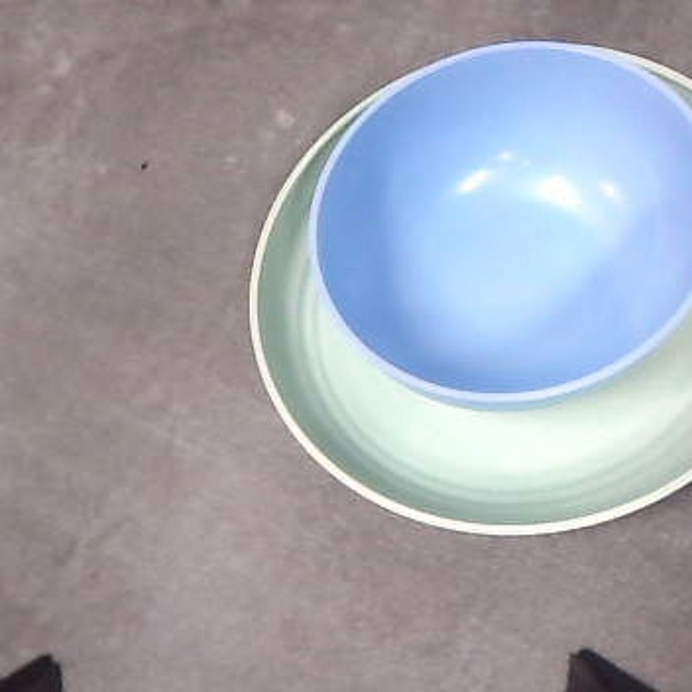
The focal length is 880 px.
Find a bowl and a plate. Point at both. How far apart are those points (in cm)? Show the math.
Bowl: pixel (519, 215), depth ≈ 36.6 cm
Plate: pixel (498, 462), depth ≈ 33.3 cm
Offset across the image ≈ 10.3 cm
Depth offset = 36.6 - 33.3 = 3.3 cm
Straight-line distance = √(offset across the image² + depth offset²) = √(10.3² + 3.3²) = 10.8 cm
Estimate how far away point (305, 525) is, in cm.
34.5
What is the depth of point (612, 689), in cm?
10.8
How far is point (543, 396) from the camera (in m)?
0.297
